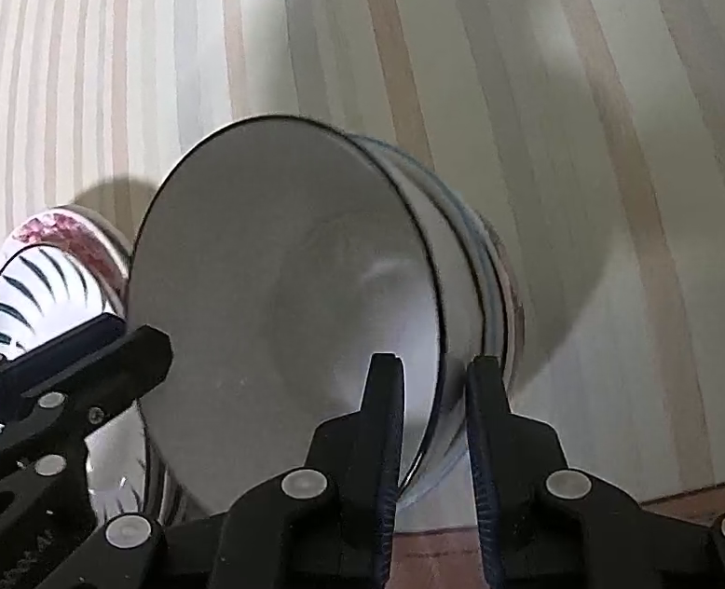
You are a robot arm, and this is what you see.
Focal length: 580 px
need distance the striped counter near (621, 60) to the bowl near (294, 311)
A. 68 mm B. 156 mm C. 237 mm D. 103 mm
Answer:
B. 156 mm
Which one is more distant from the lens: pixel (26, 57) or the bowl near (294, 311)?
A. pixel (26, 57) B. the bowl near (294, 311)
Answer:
A. pixel (26, 57)
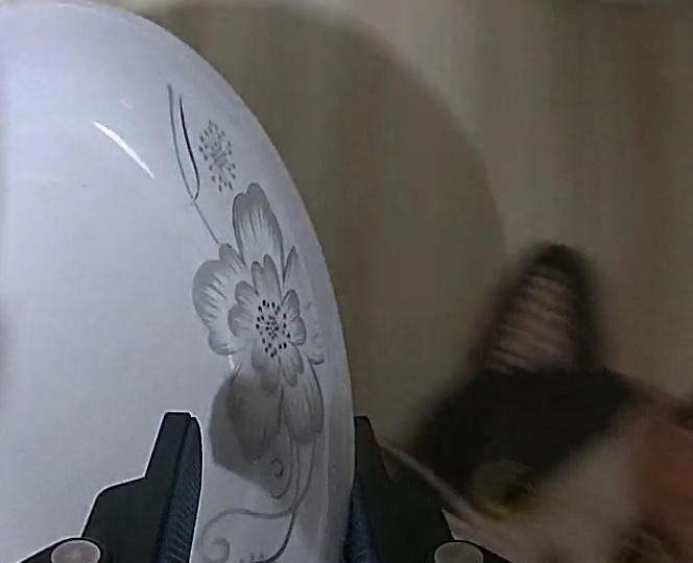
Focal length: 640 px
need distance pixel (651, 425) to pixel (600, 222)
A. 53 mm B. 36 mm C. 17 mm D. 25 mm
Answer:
A. 53 mm
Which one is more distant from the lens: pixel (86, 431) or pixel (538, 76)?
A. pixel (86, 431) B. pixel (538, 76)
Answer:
B. pixel (538, 76)
